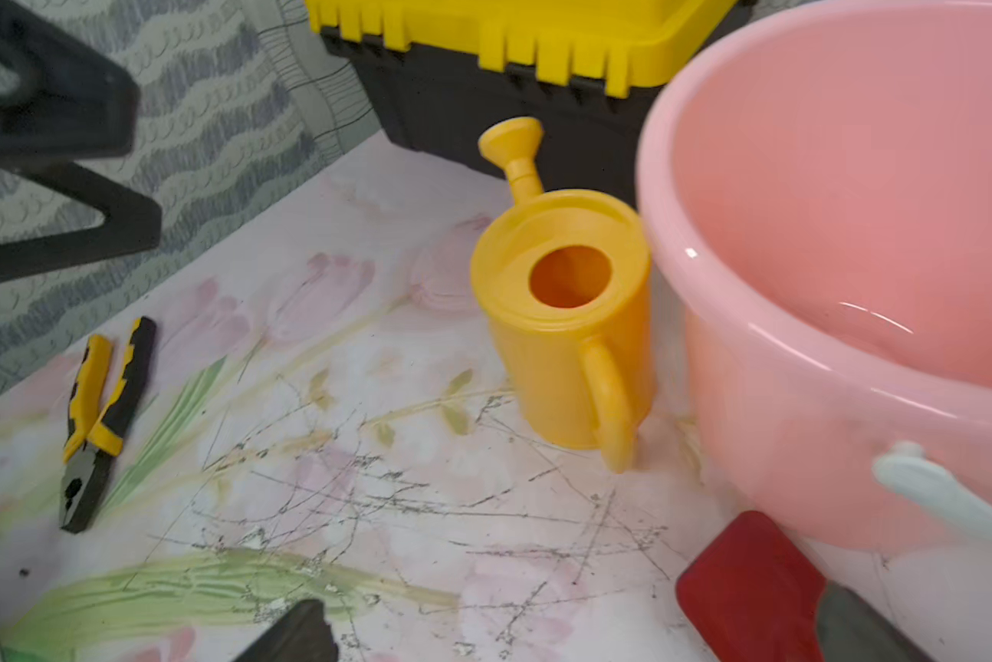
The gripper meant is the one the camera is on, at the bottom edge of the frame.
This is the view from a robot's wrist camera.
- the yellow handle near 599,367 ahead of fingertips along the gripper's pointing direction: 14.3 cm
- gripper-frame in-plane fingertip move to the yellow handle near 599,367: right 1.2 cm and down 3.3 cm
